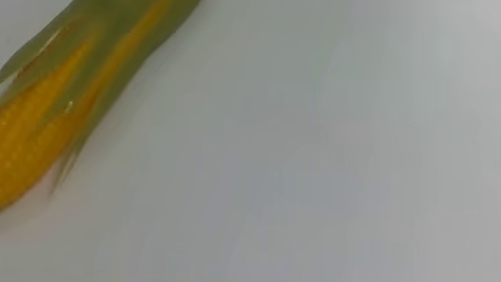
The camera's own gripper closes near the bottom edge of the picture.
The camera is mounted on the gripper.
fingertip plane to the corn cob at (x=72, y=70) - 10.8 inches
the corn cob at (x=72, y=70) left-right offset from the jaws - Left: 3.4 inches
